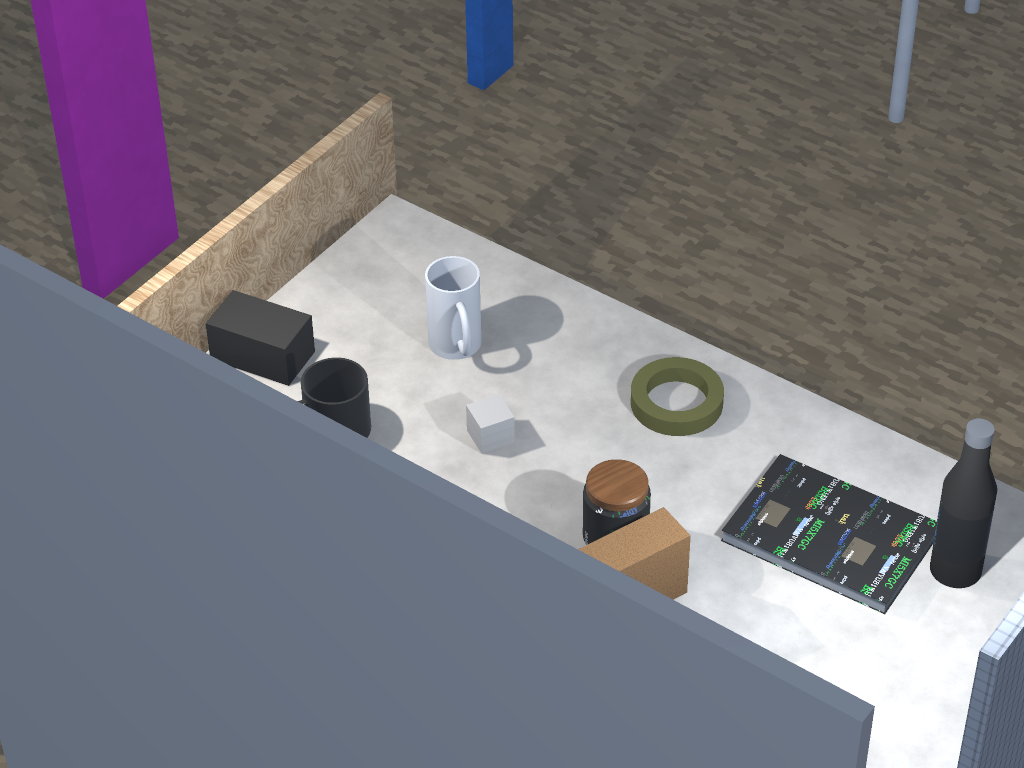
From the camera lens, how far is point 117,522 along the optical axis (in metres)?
2.553

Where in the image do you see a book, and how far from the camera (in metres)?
(831, 533), 2.842 metres

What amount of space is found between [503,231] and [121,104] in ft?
2.330

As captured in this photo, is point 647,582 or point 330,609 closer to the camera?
point 330,609

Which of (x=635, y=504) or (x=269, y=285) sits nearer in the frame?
(x=635, y=504)

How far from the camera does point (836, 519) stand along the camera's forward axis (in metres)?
2.857

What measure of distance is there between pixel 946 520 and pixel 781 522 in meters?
0.206

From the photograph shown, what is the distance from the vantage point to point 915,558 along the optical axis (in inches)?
110.73

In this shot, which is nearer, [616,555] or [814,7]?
[616,555]

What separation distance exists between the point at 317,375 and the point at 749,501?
1.791 feet

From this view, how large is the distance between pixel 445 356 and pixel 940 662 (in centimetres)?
74.8

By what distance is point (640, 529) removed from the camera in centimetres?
274.2

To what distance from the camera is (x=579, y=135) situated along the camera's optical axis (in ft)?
14.583

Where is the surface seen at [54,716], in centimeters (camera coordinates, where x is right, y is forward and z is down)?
(-55.2, 295.3, 40.1)

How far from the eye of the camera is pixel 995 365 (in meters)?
4.005

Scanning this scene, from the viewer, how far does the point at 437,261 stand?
304.6 cm

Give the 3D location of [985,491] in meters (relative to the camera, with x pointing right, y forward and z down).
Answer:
(0.523, 2.704, 0.119)

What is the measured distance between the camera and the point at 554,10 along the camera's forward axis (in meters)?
4.720

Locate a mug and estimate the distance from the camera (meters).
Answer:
[338, 392], 3.010 meters
